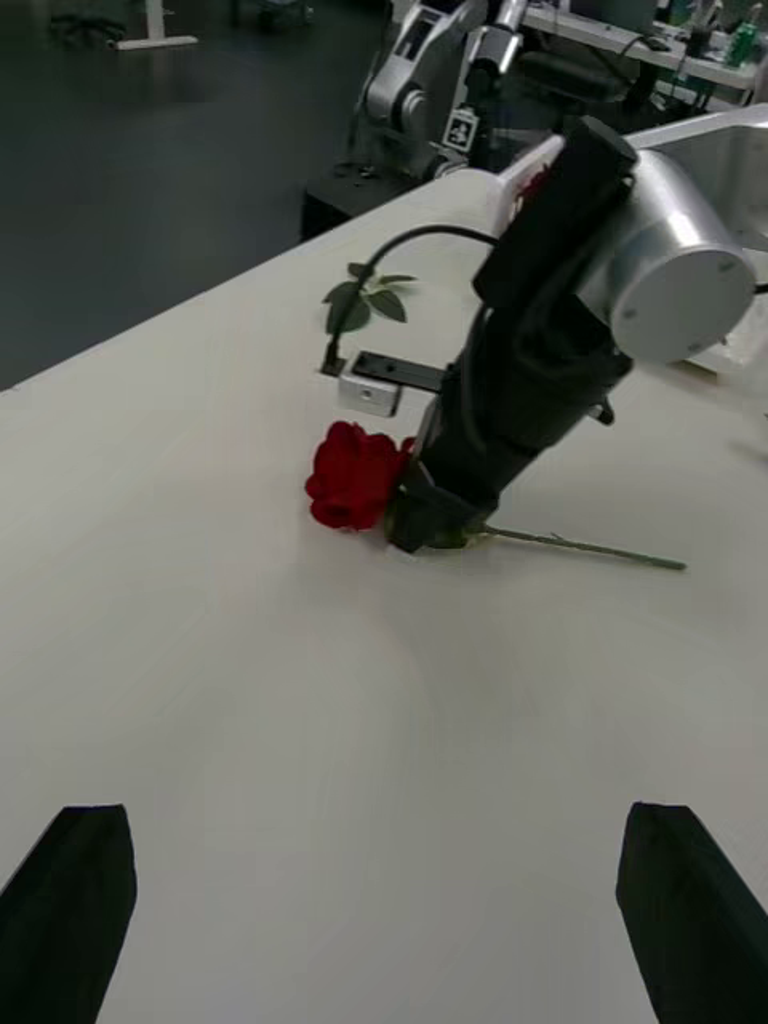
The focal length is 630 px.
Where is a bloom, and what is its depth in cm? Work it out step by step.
Position in the image: (356, 474)
Edge pixels: (340, 528), (369, 436)
Size in pixels = sqrt((369 - 340)**2 + (528 - 436)**2) = 96 px
Actual size ~ 7.1 cm
Depth = focal length * actual size / size in pixels = 630 * 7.1 / 96 = 46.6 cm
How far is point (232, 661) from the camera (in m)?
0.397
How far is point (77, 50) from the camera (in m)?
3.624
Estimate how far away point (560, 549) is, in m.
0.507
